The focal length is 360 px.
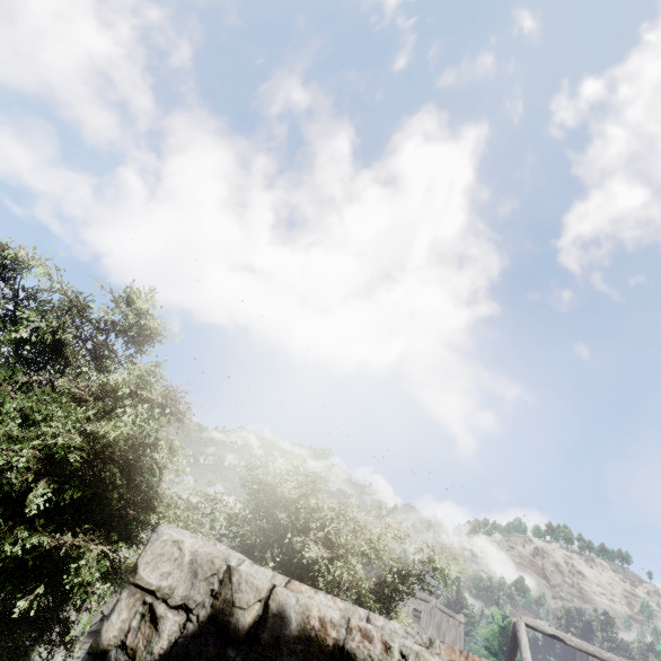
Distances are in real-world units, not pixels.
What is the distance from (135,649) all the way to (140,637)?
0.20 feet

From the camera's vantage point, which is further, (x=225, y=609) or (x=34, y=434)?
(x=34, y=434)

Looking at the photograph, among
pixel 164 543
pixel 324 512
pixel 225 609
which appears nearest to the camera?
pixel 225 609

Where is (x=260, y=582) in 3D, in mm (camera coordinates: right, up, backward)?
(-521, -1898, -2629)

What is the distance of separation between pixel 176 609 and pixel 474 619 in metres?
78.0

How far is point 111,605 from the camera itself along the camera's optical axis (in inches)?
631

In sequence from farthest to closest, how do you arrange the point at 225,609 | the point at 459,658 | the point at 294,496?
1. the point at 294,496
2. the point at 225,609
3. the point at 459,658

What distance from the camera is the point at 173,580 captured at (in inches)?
107

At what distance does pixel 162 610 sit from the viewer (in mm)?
2620

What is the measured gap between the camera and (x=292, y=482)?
498 inches

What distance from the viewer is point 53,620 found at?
8.68 meters

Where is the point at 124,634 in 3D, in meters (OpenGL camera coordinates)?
(-1.49, -2.22, -2.56)

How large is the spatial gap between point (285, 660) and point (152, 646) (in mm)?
976

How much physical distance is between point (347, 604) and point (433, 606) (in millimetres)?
32207

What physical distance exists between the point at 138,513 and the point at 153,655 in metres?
4.60

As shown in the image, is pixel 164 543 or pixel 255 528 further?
pixel 255 528

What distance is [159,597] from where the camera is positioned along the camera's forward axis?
2668mm

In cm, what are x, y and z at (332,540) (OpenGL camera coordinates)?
(6, -613, -1015)

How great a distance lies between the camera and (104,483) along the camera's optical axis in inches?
240

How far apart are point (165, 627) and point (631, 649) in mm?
86326

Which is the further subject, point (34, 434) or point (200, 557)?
point (34, 434)

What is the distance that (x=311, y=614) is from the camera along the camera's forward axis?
7.99ft

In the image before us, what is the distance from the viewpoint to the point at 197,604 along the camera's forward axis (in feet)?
8.56
